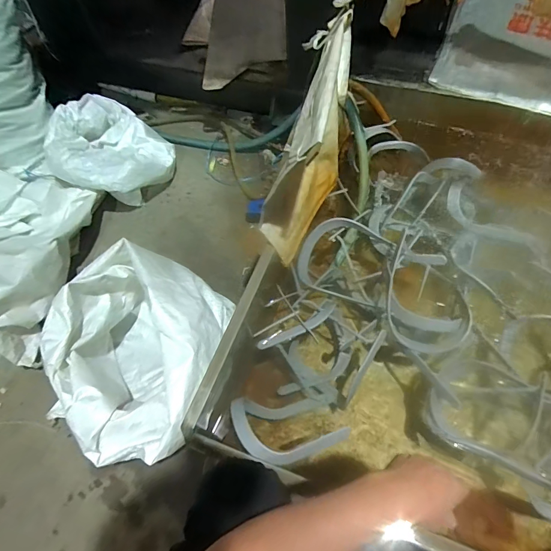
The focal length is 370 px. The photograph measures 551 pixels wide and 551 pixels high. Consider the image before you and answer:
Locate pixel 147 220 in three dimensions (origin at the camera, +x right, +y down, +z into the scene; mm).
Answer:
(-370, -158, 1073)

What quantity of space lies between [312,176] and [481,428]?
60.0 cm

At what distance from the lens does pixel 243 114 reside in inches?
49.01

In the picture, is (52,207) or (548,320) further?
(52,207)

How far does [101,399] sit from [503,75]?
3.576ft

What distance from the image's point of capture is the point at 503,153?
2.860 ft

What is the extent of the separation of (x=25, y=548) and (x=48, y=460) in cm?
15.1

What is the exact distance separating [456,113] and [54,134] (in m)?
0.99

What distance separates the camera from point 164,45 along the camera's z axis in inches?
46.50

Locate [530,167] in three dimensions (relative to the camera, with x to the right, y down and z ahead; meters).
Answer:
(0.590, -0.249, 0.861)

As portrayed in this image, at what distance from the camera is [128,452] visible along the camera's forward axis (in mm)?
636

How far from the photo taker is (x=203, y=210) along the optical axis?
1.09 m

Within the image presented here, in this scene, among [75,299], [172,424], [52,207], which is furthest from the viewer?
[52,207]

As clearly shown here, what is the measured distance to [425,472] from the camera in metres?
0.40

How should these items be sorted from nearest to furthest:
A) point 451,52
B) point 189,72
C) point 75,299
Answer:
point 75,299
point 451,52
point 189,72

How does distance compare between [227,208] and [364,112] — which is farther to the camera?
[227,208]

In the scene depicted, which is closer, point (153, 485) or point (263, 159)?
point (153, 485)

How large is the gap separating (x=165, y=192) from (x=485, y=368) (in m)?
0.93

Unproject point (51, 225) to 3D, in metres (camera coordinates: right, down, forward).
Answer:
(-0.590, -0.132, 0.979)

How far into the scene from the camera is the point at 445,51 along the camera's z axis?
853 mm

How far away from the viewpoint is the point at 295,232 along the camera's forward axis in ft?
2.41

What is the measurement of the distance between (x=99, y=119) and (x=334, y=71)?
0.77 m

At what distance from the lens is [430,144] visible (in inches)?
38.35
